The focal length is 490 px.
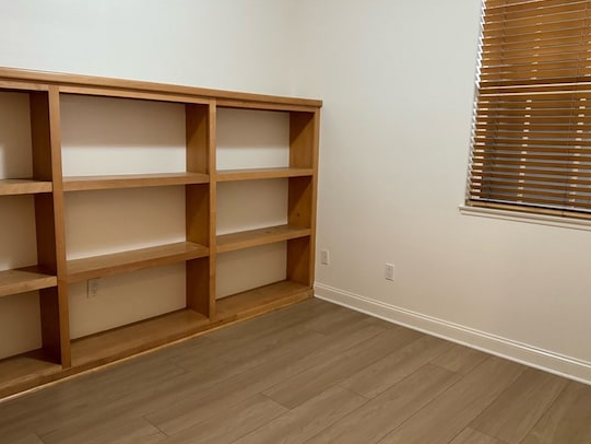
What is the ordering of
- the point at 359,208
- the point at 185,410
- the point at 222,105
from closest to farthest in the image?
1. the point at 185,410
2. the point at 222,105
3. the point at 359,208

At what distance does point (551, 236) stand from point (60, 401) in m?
2.60

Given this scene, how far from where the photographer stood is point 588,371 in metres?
2.64

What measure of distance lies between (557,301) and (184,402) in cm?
202

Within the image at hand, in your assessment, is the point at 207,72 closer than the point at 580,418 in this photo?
No

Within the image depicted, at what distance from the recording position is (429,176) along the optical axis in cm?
314

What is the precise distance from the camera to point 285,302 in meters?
3.62

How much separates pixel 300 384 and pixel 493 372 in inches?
41.9

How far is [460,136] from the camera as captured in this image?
2.98 metres

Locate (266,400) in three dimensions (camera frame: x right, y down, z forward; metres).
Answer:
(-0.14, 0.85, 2.36)

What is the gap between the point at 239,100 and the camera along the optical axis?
3024 millimetres

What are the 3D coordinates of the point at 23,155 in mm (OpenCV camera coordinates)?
(-1357, -330, 2424)

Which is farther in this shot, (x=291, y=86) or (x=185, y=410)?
(x=291, y=86)

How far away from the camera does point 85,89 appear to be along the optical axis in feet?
7.52

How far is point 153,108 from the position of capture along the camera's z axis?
116 inches

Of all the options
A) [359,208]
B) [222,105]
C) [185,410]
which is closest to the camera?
[185,410]

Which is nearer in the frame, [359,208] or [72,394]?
[72,394]

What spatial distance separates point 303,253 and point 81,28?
85.1 inches

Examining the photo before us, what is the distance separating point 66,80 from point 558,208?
8.31ft

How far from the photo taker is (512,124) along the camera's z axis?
278cm

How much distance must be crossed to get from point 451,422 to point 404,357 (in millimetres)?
661

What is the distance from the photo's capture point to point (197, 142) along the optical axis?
303 cm

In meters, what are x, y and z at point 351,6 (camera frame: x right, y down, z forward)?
(0.38, -1.49, 3.41)
